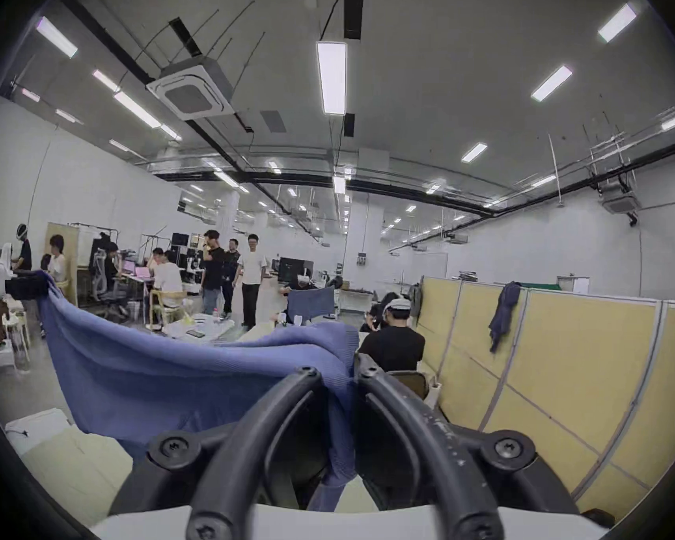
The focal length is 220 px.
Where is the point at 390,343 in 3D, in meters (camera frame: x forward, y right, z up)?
(1.419, 0.353, -0.497)

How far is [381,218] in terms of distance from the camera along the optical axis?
6.548 metres

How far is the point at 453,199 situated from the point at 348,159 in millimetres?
3709

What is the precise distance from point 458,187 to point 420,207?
5.382ft

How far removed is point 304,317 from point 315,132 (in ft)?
17.937

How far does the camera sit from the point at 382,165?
643.0cm

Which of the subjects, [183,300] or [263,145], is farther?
[263,145]

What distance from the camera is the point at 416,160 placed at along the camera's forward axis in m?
6.666

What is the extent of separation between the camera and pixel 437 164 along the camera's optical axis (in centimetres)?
661.3

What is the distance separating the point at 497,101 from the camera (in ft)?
9.904

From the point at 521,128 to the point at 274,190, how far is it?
8.303 metres

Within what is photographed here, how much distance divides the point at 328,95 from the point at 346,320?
4.941 metres

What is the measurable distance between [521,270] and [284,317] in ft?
26.001

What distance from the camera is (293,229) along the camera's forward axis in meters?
8.204

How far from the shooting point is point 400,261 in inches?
286.07

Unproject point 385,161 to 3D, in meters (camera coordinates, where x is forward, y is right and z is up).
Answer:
(6.429, 1.488, 3.436)

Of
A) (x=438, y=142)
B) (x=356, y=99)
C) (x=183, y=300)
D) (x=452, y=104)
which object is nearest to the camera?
(x=183, y=300)

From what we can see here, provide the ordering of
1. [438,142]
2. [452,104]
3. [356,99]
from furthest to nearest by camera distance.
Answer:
[438,142] → [356,99] → [452,104]

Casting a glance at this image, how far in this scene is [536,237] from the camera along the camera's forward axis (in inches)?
219.03

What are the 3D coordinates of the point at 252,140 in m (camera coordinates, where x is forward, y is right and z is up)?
(6.471, -2.956, 4.365)

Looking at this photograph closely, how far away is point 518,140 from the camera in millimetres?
3964

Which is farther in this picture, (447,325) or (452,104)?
(452,104)

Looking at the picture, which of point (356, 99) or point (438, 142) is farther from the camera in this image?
point (438, 142)
